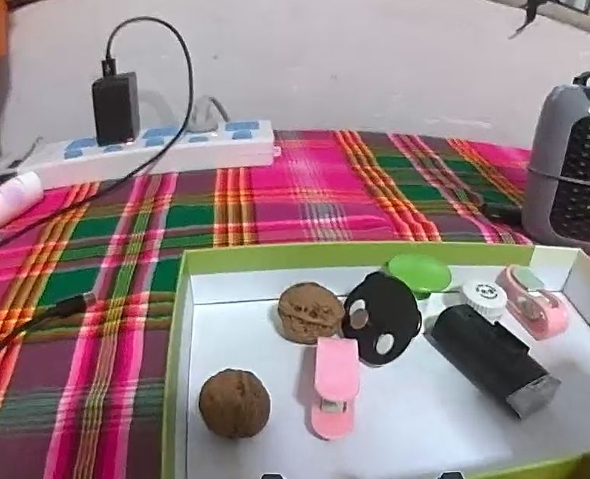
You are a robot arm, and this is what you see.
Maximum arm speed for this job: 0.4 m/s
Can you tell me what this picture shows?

A shallow box with a green rim and white inside holds walnuts, pink clips and other small items on a colorful plaid cloth, with a power strip and a black charger behind it.

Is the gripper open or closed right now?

It looks open, with just two dark tips showing apart at the bottom edge.

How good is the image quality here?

The scene is brightly lit, but the picture is a bit soft and grainy.

What distance is the round walnut at (235, 402) from the camera at? Answer in centimeters.

about 16.9 cm

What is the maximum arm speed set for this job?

0.4 m/s

